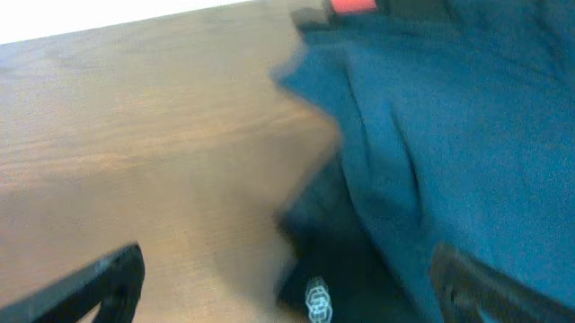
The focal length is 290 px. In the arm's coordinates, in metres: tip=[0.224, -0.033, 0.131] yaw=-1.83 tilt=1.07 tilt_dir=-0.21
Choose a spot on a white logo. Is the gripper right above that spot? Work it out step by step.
White logo: pixel (316, 301)
Going straight down, the gripper lands: below the picture
Gap right in the picture ~ 0.010 m
Gap up in the picture ~ 0.016 m
Picture right, in the arm's axes = (cos(yaw), sin(yaw)) = (cos(-1.83), sin(-1.83)) = (-0.256, -0.967)
Picture up, in the arm's axes = (-sin(yaw), cos(yaw)) = (0.967, -0.256)
Move = gap right * picture right + gap up * picture up = 0.010 * (-0.256, -0.967) + 0.016 * (0.967, -0.256) = (0.013, -0.014) m
Target = tip + move = (0.224, -0.033) + (0.013, -0.014) = (0.237, -0.047) m
Length of the move = sqrt(0.013**2 + (-0.014)**2) = 0.019 m
Lined up (within 0.02 m)? 0.019 < 0.02, so yes
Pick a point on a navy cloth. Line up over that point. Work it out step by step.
Navy cloth: pixel (450, 153)
Going straight down, the gripper lands: below the picture
Gap right in the picture ~ 0.130 m
Gap up in the picture ~ 0.123 m
Picture right, in the arm's axes = (cos(yaw), sin(yaw)) = (cos(-1.83), sin(-1.83)) = (-0.256, -0.967)
Picture up, in the arm's axes = (-sin(yaw), cos(yaw)) = (0.967, -0.256)
Move = gap right * picture right + gap up * picture up = 0.130 * (-0.256, -0.967) + 0.123 * (0.967, -0.256) = (0.086, -0.157) m
Target = tip + move = (0.224, -0.033) + (0.086, -0.157) = (0.310, -0.190) m
Length of the move = sqrt(0.086**2 + (-0.157)**2) = 0.179 m
Lined up already (within 0.02 m)? 0.179 >= 0.02, so no
